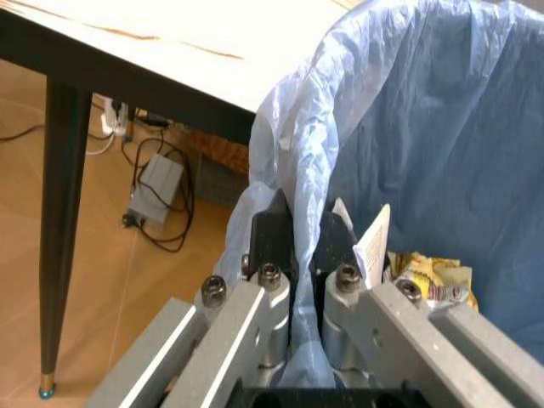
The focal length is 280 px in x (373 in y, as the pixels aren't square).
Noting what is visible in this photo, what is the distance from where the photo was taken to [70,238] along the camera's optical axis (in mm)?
429

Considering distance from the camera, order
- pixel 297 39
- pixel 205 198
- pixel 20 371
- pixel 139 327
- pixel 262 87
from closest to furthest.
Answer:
pixel 262 87 → pixel 297 39 → pixel 20 371 → pixel 139 327 → pixel 205 198

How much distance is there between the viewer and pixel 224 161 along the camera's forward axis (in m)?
1.15

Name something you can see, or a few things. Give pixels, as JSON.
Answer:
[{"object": "blue liner", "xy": [408, 110]}]

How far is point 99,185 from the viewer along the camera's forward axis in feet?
3.33

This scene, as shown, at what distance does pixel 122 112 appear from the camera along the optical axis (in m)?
1.10

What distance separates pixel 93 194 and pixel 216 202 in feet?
1.51

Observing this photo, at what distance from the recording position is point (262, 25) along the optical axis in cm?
34.7

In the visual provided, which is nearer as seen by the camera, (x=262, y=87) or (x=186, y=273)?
(x=262, y=87)

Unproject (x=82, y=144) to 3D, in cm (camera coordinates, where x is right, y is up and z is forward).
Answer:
(-23.6, 5.8, 34.6)

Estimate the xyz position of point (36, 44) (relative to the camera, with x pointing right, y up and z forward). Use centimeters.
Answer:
(-18.9, 9.8, 22.2)

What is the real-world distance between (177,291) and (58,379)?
1.148 ft

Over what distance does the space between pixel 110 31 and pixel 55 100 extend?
0.13 meters

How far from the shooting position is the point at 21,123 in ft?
3.33

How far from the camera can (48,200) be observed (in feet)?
1.24

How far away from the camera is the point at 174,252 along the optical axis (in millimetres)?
1010

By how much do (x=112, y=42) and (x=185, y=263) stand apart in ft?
2.79

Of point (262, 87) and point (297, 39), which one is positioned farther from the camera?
point (297, 39)
